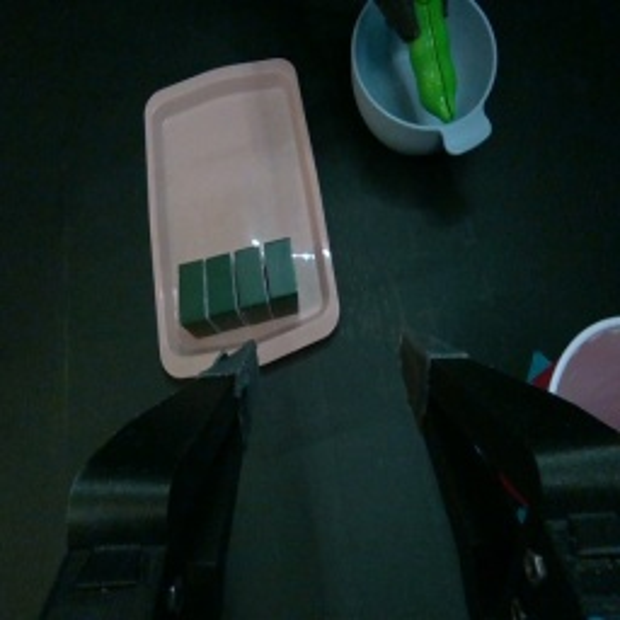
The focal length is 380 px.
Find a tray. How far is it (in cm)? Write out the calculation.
Location: (214, 146)
Endpoints: (150, 236), (323, 212)
Size in the image = √((323 − 150)² + (236 − 212)²) = 175 px
Actual size ≈ 15.3 cm
Depth = focal length × actual size / size in the image = 380 × 15.3 / 175 = 33.2 cm
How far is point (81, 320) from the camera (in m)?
0.33
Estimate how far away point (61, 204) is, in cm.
35.4
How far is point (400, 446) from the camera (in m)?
0.30
